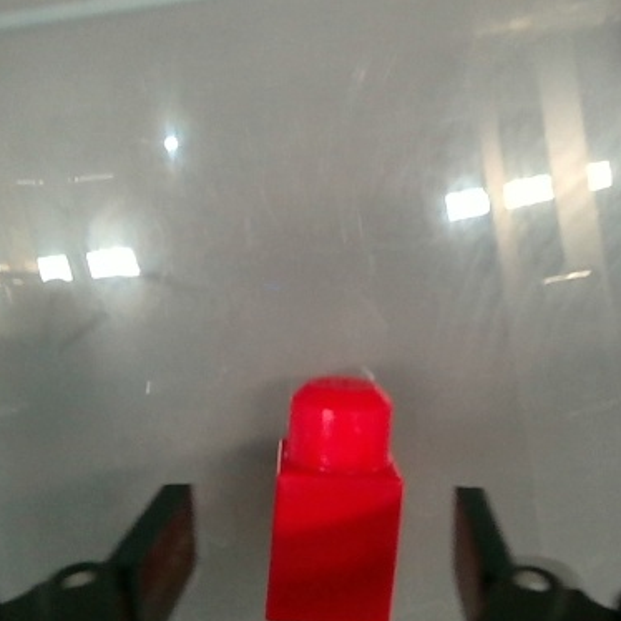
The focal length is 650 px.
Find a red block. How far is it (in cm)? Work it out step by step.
Location: (336, 522)
Opposite edges: (276, 496), (399, 507)
Span in pixels = √((399 − 276)² + (507 − 496)²) = 123 px
True span ≈ 2.9 cm
Distance from the camera = focal length × true span ÷ span in pixels = 650 × 2.9 ÷ 123 = 15.3 cm
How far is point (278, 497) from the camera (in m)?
0.15
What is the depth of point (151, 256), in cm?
18.2
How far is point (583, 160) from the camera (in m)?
0.19
